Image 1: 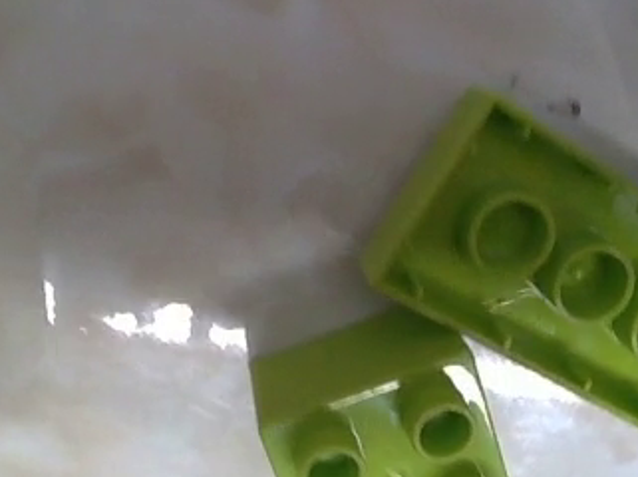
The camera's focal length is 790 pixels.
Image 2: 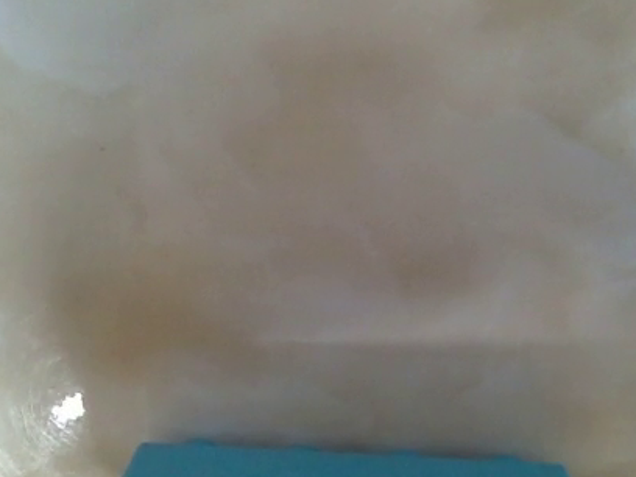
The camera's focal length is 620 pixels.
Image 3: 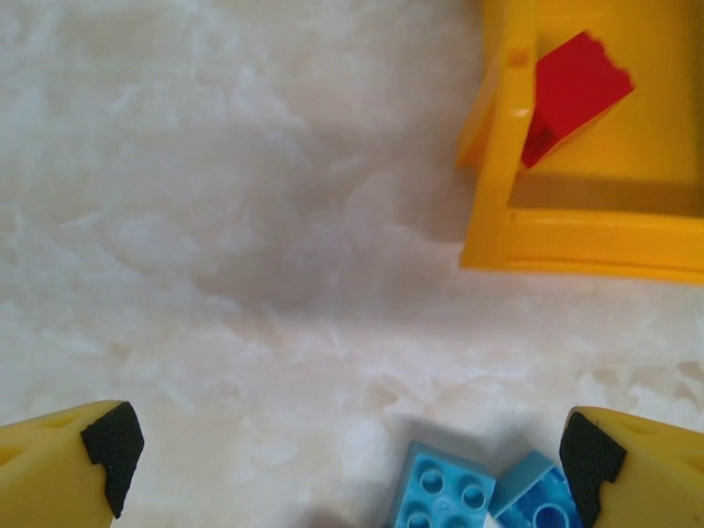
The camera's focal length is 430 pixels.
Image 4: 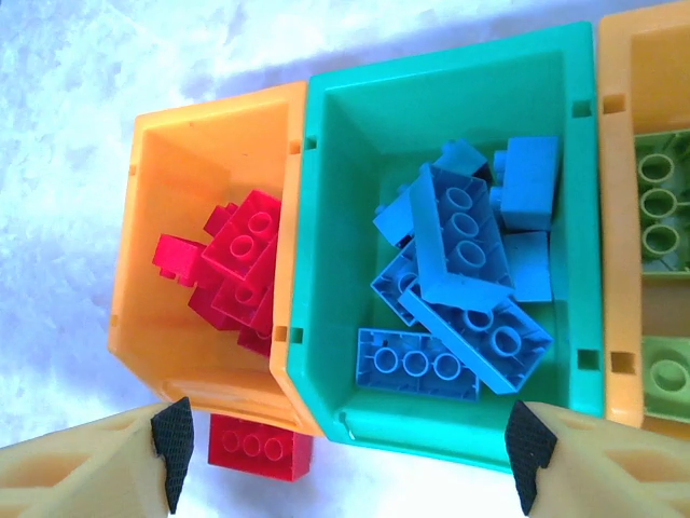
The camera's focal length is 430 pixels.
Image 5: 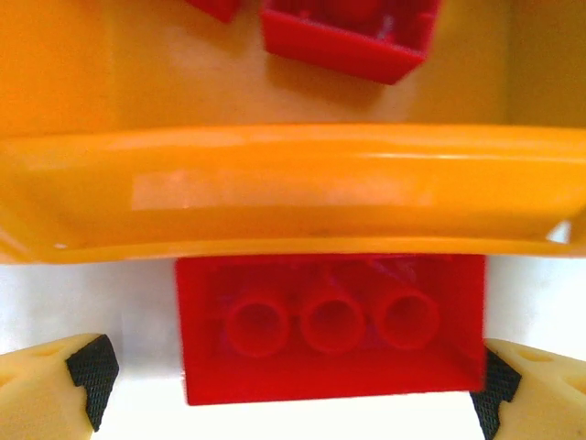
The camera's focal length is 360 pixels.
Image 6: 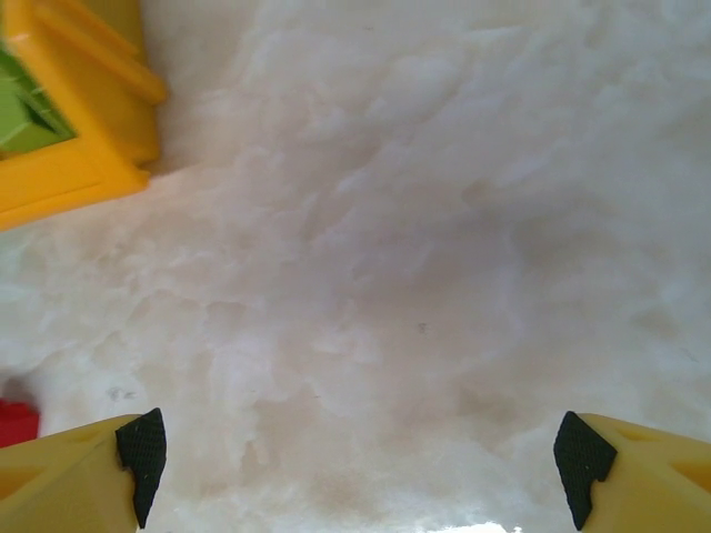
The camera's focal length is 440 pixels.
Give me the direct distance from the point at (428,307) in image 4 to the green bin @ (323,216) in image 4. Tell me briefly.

About 6.3 centimeters, straight-line.

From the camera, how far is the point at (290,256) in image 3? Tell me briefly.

The depth is 19.9 centimeters.

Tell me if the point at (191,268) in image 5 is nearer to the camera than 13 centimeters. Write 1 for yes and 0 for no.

1

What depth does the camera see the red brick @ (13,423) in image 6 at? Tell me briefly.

Close to 21.2 centimeters.

